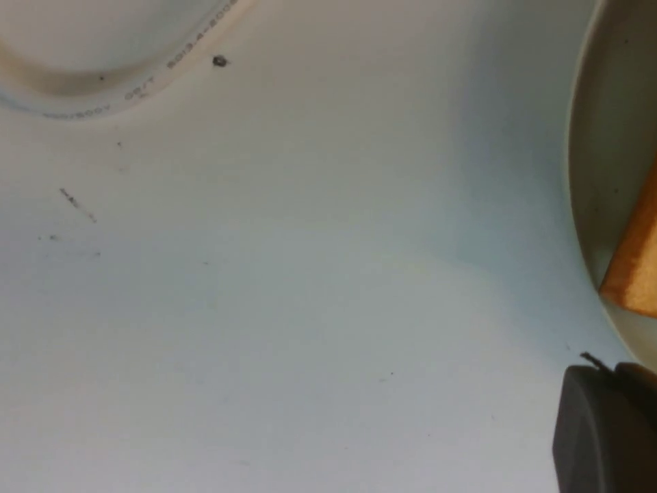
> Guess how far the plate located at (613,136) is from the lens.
roughly 16 cm
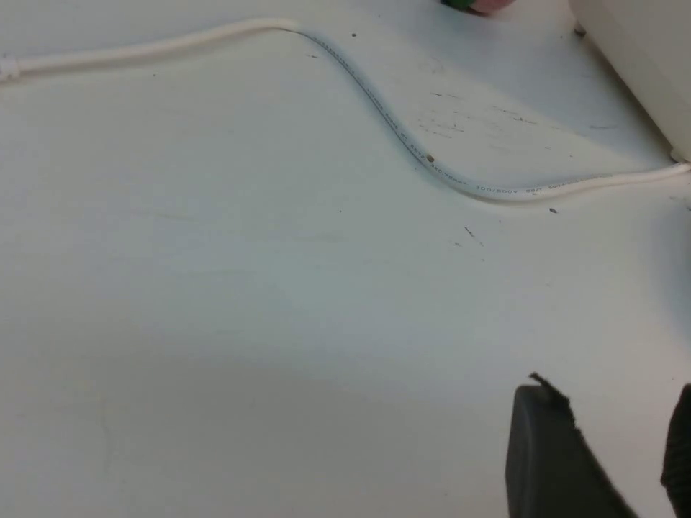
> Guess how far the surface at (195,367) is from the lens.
roughly 21 cm
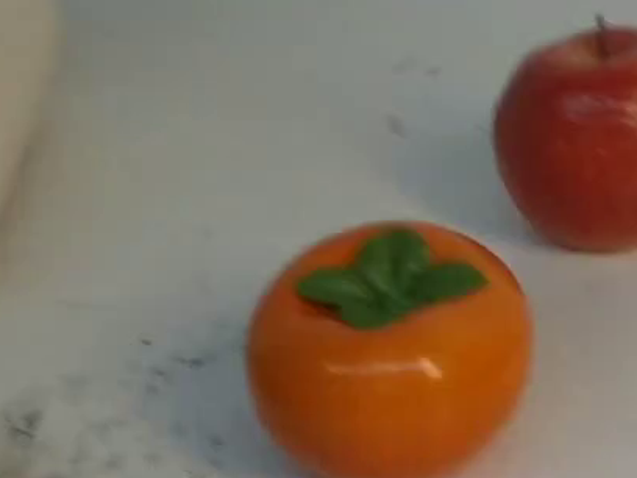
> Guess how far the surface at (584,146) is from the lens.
roughly 47 cm
